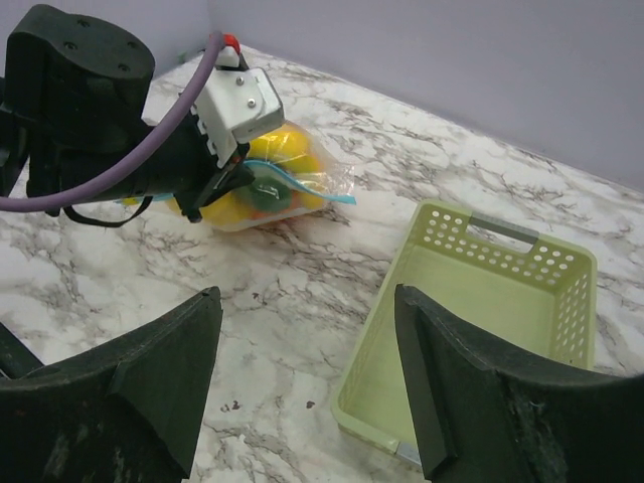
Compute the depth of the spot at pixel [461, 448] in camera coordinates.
8 cm

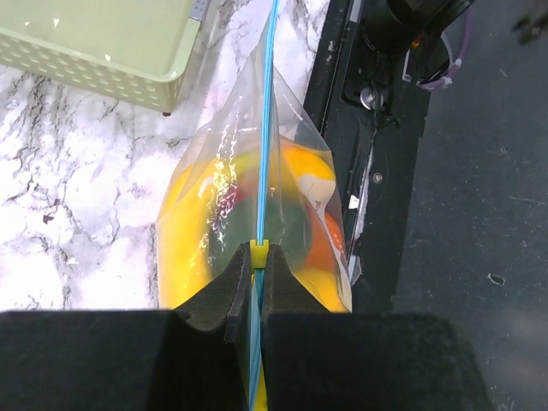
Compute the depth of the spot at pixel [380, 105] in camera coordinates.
41 cm

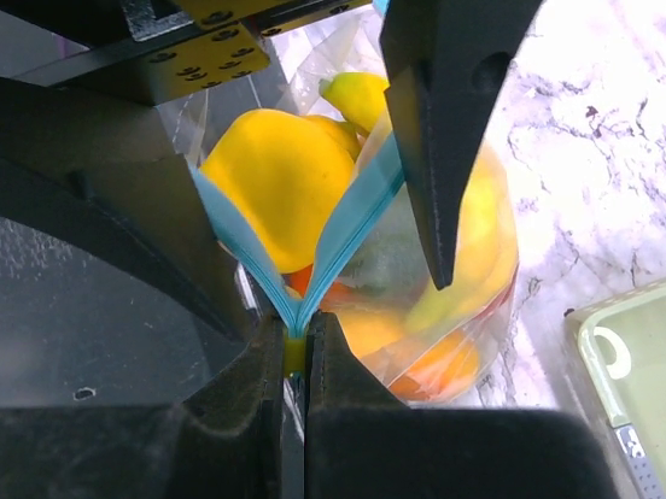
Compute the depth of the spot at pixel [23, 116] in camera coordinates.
8 cm

